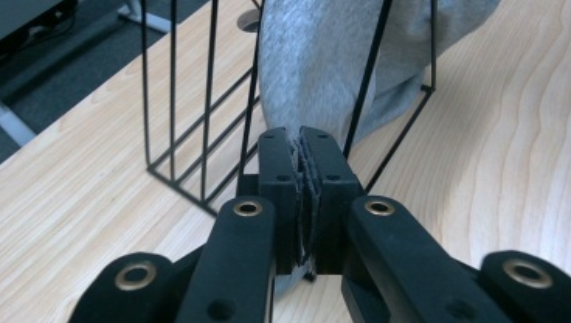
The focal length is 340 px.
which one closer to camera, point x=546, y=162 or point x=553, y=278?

point x=553, y=278

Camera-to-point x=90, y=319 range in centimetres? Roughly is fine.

5

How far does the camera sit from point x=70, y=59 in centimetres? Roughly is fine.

150

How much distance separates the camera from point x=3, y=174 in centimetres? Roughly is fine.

29

